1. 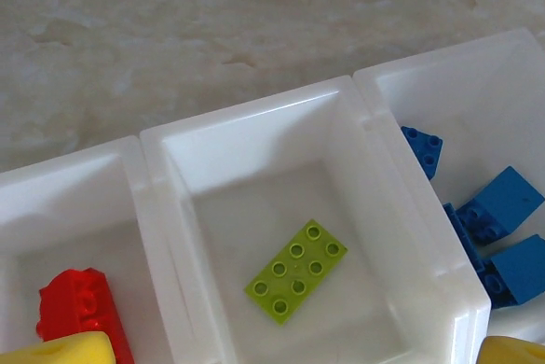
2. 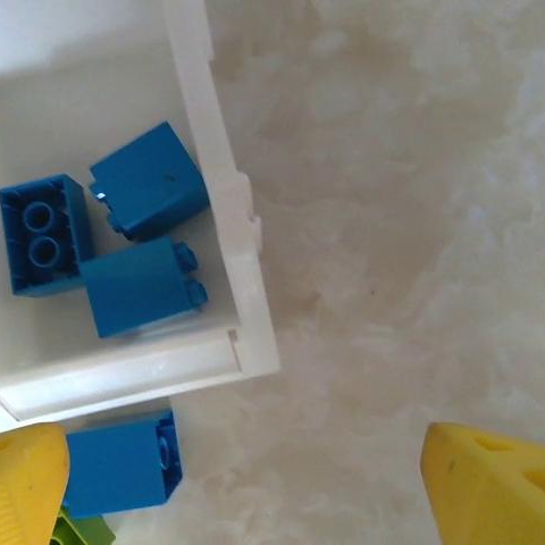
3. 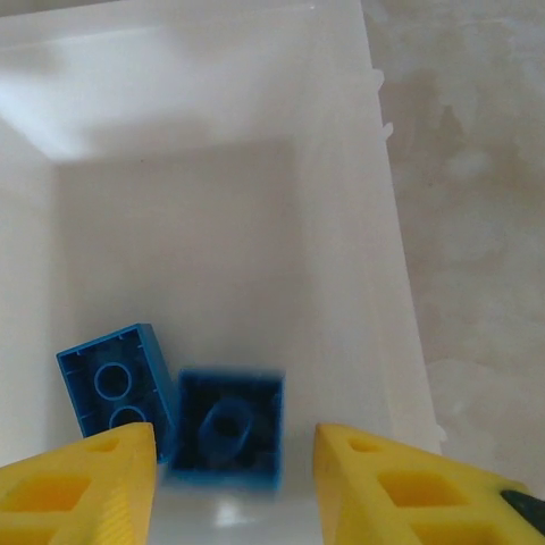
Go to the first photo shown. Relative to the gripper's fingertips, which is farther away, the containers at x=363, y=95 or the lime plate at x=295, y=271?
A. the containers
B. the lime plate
A.
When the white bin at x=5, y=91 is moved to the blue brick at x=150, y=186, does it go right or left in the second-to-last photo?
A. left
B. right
B.
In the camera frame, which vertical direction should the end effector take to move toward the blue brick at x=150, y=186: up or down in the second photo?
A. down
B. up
B.
